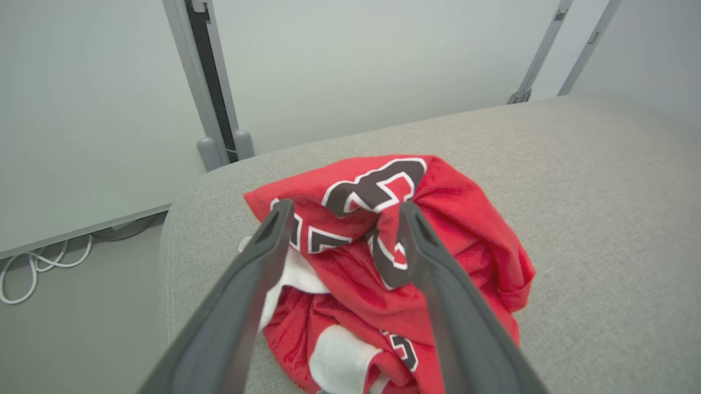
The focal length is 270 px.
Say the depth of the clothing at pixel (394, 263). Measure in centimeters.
14.0cm
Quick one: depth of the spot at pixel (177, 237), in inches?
11.7in
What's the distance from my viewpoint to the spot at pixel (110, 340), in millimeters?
516mm
